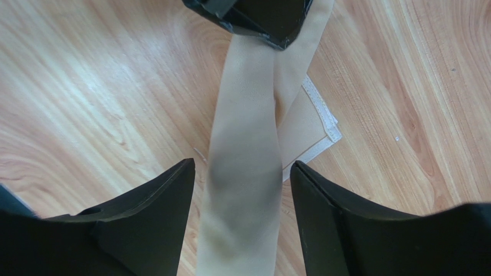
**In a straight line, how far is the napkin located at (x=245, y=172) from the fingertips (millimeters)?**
Approximately 19 mm.

